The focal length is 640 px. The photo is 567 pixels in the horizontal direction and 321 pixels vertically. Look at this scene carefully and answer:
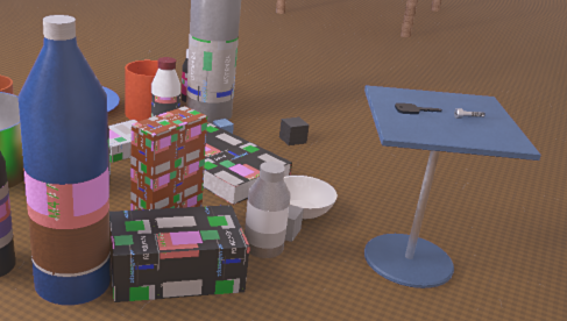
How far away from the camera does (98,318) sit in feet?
2.23

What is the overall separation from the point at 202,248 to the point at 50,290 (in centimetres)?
17.4

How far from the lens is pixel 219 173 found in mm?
940

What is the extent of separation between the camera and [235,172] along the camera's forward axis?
0.95 meters

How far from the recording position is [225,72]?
1.14 metres

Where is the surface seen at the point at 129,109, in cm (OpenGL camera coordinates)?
(-27.9, 9.3, -114.6)

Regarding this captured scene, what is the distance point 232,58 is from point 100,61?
0.43 m

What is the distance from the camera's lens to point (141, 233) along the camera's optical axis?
71.8 cm

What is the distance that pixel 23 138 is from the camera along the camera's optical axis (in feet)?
2.01

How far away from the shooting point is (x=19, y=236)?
2.596ft

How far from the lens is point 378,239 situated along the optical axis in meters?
0.88

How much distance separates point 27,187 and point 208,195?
33.9 centimetres

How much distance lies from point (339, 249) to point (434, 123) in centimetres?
21.9

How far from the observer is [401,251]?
0.85 meters

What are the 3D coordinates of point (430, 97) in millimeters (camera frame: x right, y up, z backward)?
(177, 77, -812)

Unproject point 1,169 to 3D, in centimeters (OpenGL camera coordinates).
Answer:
(-30.7, -0.9, -67.0)

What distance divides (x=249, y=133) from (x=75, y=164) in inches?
22.08
